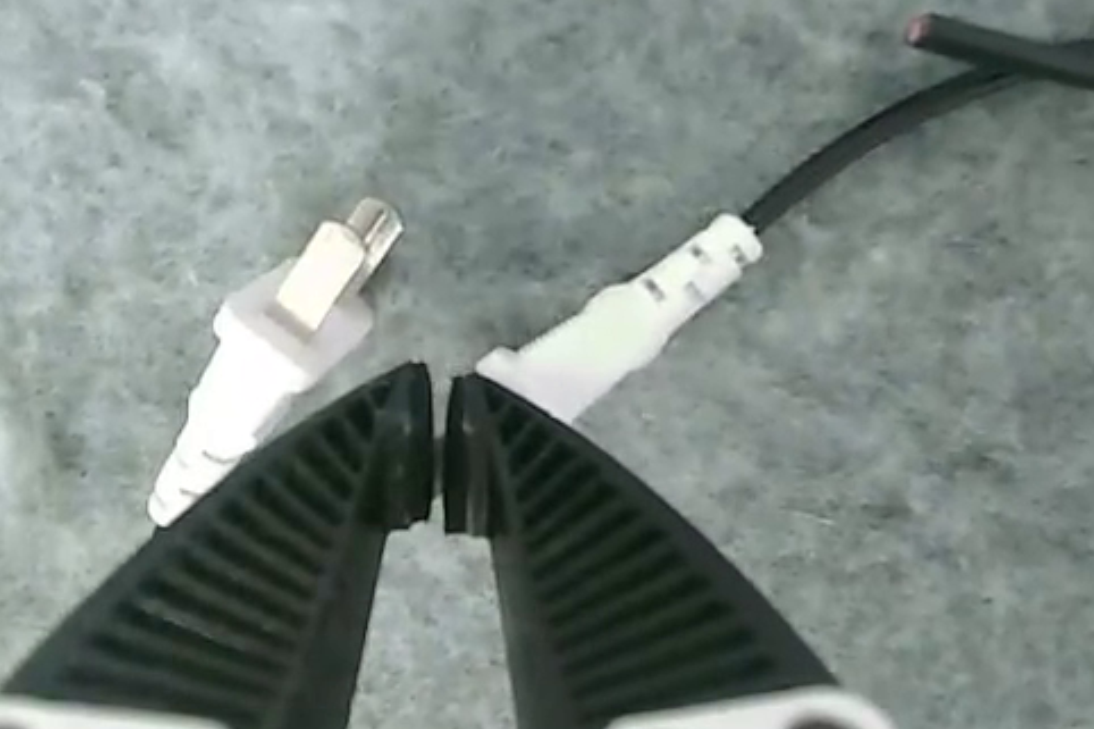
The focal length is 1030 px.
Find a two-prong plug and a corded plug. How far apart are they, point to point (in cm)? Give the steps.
Two-prong plug: at (278, 332), depth ≈ 12.7 cm
Corded plug: at (618, 328), depth ≈ 12.7 cm
Offset across the image ≈ 4.2 cm
Depth offset = 12.7 - 12.7 = 0.0 cm
Straight-line distance = sqrt(offset across the image^2 + depth offset^2) = sqrt(4.2^2 + 0.0^2) = 4.2 cm
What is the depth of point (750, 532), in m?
0.146
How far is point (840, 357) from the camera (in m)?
0.140
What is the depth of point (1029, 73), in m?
0.129
